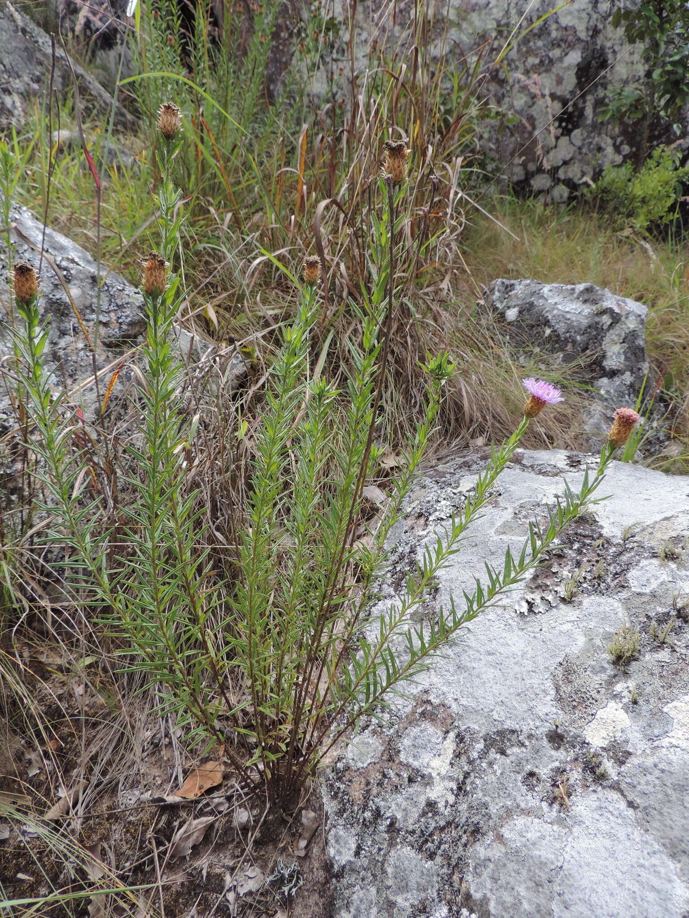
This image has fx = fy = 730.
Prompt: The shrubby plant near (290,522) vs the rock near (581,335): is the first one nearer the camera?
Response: Yes

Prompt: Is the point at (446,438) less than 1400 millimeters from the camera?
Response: Yes

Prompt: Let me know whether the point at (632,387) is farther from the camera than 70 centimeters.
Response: Yes

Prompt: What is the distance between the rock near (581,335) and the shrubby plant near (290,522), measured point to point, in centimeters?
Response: 72.8 centimeters

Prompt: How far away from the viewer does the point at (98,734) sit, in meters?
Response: 0.754 meters

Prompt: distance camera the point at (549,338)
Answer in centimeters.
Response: 117.9 centimeters

